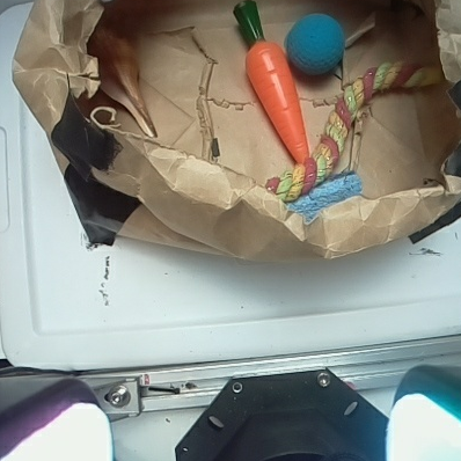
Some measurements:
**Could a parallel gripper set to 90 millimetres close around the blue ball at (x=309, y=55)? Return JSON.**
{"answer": true}

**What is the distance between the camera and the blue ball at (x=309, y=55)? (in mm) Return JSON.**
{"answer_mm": 267}

